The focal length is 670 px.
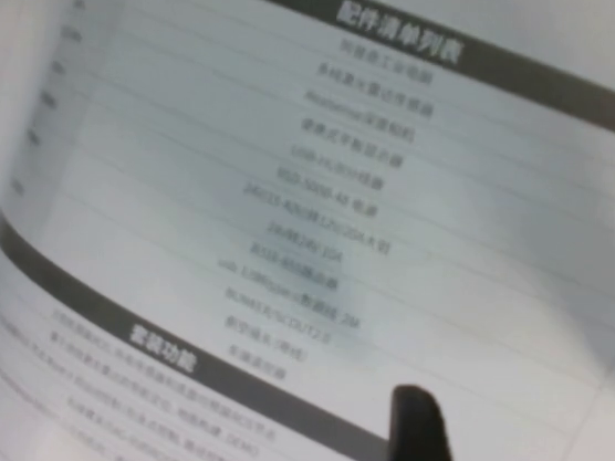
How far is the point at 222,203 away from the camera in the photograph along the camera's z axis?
6.44 inches

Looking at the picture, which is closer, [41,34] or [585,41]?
[585,41]

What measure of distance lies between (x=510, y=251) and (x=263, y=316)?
0.06m

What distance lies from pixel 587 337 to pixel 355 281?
0.05 m

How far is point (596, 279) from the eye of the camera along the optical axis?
137 mm

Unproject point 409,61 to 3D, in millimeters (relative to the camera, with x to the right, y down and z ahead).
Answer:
(22, -37, 150)

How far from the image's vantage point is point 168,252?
0.17 metres

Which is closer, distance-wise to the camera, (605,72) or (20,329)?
(605,72)

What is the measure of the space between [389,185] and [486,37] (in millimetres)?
36

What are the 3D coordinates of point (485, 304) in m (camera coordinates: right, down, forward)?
(0.038, 0.016, 0.144)

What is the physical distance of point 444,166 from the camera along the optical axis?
147 millimetres

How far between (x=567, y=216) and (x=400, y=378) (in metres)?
0.05

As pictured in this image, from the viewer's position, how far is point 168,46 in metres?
0.17

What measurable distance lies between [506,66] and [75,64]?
114mm

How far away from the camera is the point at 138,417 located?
6.76 inches

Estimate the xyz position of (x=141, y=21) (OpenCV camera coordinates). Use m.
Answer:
(-0.043, -0.054, 0.176)

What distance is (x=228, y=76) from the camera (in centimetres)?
16.4

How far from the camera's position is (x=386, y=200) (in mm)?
150

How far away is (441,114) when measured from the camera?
147 mm

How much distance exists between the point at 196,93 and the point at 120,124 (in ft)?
0.08
